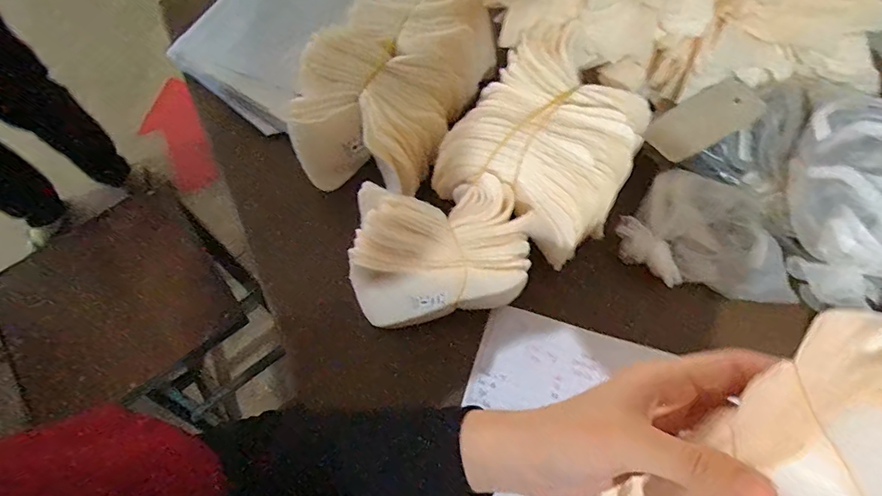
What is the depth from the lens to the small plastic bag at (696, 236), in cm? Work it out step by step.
Opposite edges: (615, 231), (785, 265)
Physical span across the line of sight ≈ 15.6 cm
Span in the image = √((785 - 615)² + (265 - 231)²) = 173 px
Focal length ≈ 460 px
Depth = focal length × physical span / span in the image = 460 × 15.6 / 173 = 41.5 cm
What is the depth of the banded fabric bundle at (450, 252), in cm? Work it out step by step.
Opposite edges: (347, 251), (529, 251)
Physical span across the line of sight ≈ 15.2 cm
Span in the image = 529 - 347 = 182 px
Depth = focal length × physical span / span in the image = 460 × 15.2 / 182 = 38.4 cm
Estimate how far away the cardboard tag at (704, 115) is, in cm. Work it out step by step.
Opposite edges: (651, 147), (755, 91)
Physical span across the line of sight ≈ 11.2 cm
Span in the image = √((755 - 651)² + (147 - 91)²) = 118 px
Depth = focal length × physical span / span in the image = 460 × 11.2 / 118 = 43.7 cm
